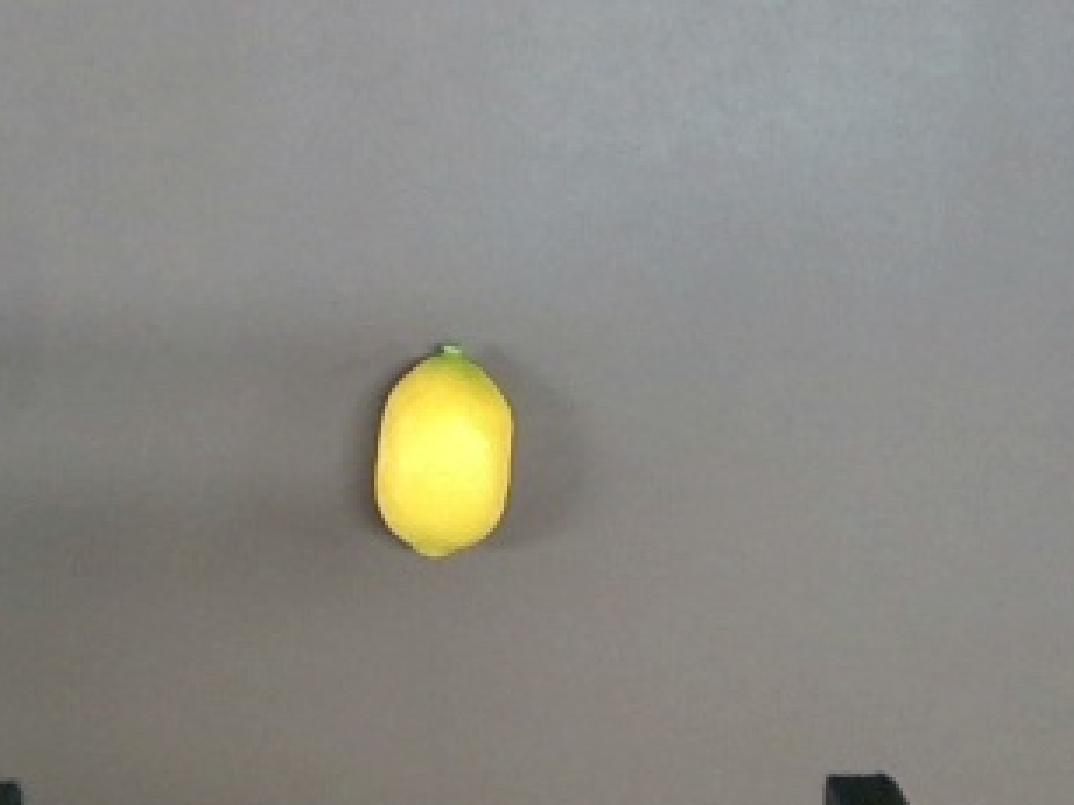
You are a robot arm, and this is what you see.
How wide is the lemon, for grasping purposes? Reply in plain English.

Approximately 5.8 cm.

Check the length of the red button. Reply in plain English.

The camera can't see the red button from here.

